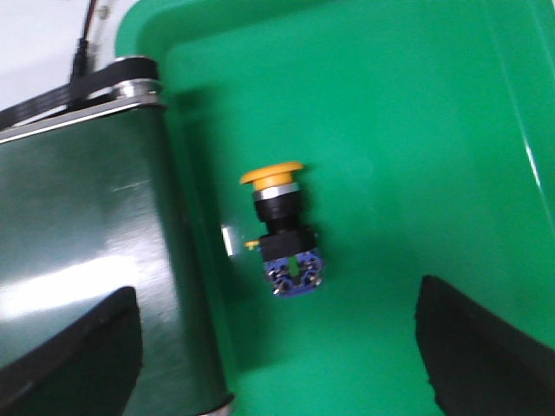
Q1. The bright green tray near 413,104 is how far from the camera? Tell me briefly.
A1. Somewhere near 28.5 centimeters.

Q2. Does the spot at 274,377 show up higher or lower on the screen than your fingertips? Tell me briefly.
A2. In the picture, the spot at 274,377 appears lower than the fingertips.

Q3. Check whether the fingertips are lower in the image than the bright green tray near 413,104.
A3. Yes.

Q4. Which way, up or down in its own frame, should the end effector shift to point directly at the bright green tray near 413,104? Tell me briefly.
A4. You'd move up.

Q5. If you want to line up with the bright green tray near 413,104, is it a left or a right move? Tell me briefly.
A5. It's right for the bright green tray near 413,104.

